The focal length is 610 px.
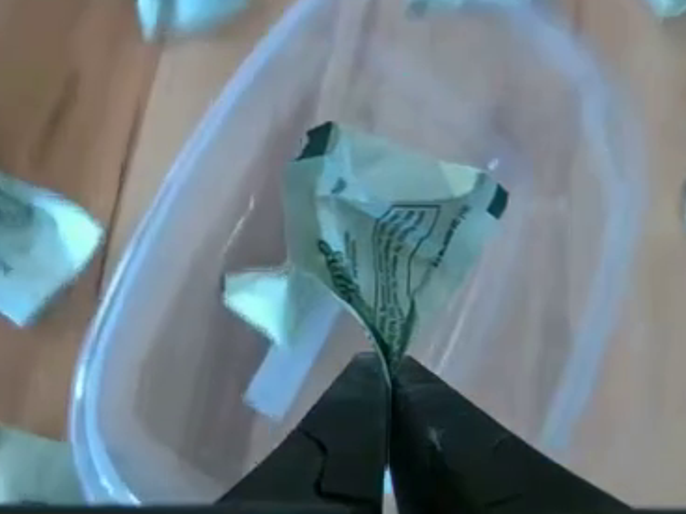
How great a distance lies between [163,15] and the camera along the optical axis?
0.156 m

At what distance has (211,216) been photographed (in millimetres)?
155

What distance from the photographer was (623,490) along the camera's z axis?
0.195 m

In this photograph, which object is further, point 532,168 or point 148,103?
point 532,168

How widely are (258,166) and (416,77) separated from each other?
0.202 ft

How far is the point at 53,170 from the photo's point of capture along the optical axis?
0.464 ft

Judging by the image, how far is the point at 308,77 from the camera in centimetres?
17.4

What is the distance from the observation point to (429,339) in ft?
0.572

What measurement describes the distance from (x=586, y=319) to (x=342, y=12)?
0.412 feet

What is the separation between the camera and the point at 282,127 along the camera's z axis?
167 mm

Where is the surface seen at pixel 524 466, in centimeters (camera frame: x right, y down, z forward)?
(2.0, 2.3, 6.6)

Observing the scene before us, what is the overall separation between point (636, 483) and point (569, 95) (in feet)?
0.441

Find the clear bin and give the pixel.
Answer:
[127, 371]

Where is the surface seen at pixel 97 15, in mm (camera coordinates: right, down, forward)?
(-61, -60, 152)

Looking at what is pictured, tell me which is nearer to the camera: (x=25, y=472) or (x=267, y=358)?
(x=25, y=472)

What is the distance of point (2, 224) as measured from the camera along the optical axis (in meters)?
0.129

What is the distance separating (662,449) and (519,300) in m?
0.077

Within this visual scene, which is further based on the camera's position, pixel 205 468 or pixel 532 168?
pixel 532 168

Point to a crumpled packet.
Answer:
[381,243]
